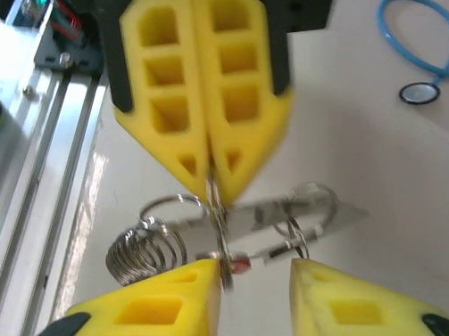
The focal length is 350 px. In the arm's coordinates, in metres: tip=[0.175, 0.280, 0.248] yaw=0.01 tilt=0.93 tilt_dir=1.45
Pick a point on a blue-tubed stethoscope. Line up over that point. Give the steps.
Blue-tubed stethoscope: at (424, 93)
Spot straight below the gripper: (207, 307)
Offset right in the image ≈ 0.242 m
Offset up in the image ≈ 0.238 m
Image right, in the arm's axes = (cos(yaw), sin(yaw)) = (cos(0.01), sin(0.01)) = (1.000, 0.010)
Image up, in the arm's axes = (-sin(yaw), cos(yaw)) = (-0.010, 1.000)
Move = offset right × image right + offset up × image up = 0.242 × (1.000, 0.010) + 0.238 × (-0.010, 1.000) = (0.240, 0.240) m
Goal = tip + move = (0.175, 0.280) + (0.240, 0.240) = (0.415, 0.520) m
Length of the move = √(0.240² + 0.240²) = 0.339 m
Lined up before moving (within 0.02 m)? 0.339 ≥ 0.02, so no
